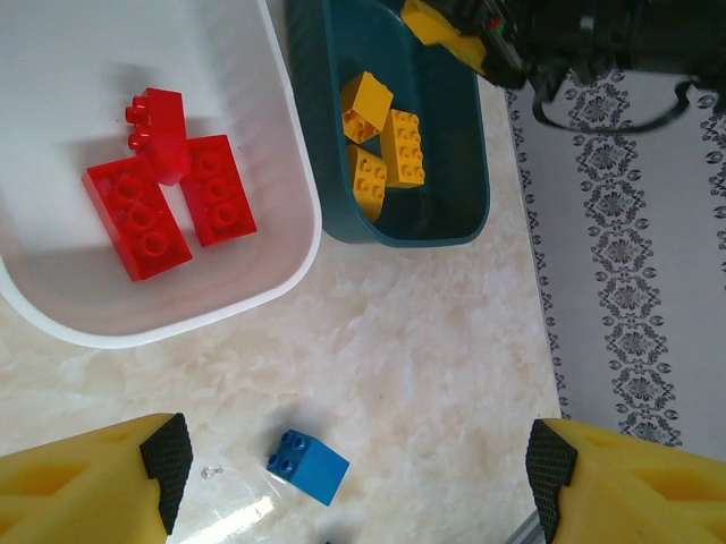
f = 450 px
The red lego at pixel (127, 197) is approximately 34 mm in width.
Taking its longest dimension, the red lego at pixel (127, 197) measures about 63 mm.
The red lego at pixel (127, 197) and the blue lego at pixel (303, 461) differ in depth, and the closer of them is the red lego.
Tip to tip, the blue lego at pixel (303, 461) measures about 48 mm.
